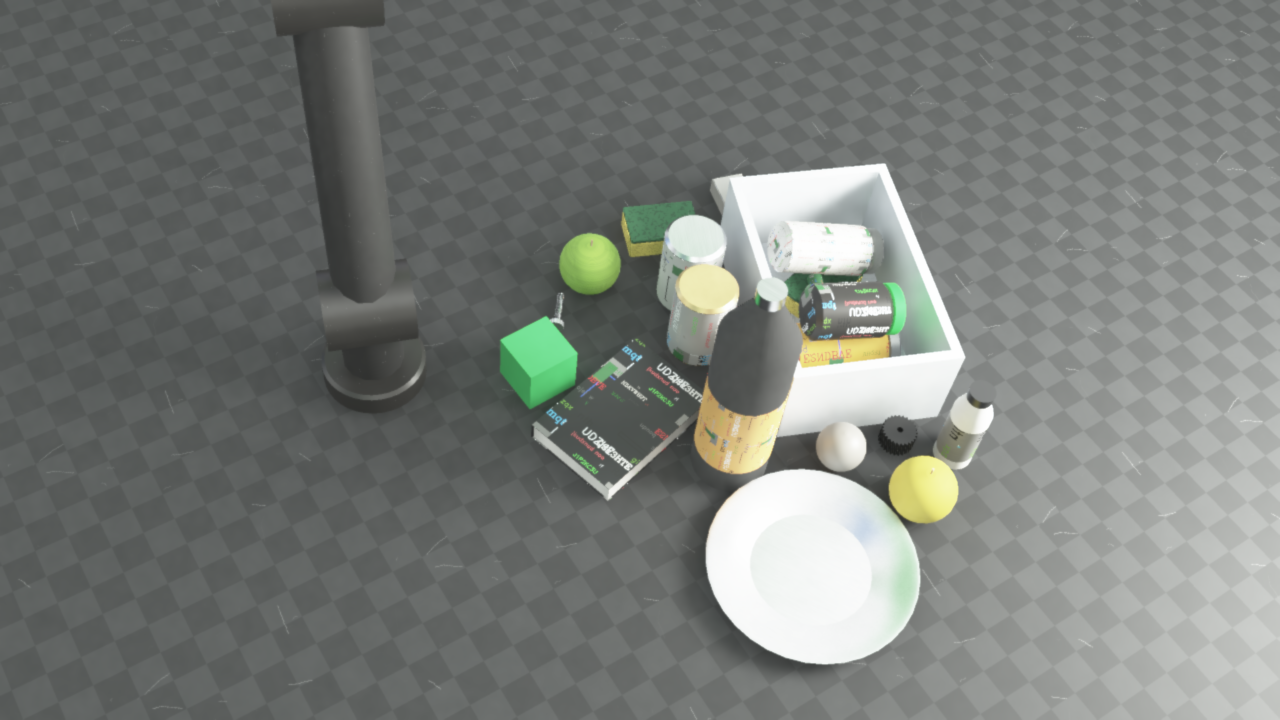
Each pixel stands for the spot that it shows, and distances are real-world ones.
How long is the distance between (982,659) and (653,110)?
34.23 inches

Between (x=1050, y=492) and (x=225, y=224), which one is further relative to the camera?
(x=225, y=224)

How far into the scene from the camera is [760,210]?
5.631ft

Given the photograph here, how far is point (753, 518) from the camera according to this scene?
1523mm

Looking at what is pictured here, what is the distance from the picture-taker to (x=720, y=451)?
149.2cm

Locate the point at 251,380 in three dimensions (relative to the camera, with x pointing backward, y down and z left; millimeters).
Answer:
(-1585, 24, 448)

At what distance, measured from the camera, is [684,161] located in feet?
6.066

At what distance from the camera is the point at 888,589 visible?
1485 millimetres

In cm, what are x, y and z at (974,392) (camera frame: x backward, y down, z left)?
(-150.4, 3.6, -36.6)

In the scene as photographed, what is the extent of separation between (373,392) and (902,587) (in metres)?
0.624

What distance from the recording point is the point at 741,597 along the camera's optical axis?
1463 mm

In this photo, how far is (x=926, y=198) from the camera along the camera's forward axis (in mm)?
1847

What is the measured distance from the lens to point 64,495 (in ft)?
4.852

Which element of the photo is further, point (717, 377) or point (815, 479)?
point (815, 479)

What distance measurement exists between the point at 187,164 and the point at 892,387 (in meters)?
0.939

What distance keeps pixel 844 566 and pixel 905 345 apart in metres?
0.318

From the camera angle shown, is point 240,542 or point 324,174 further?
point 240,542
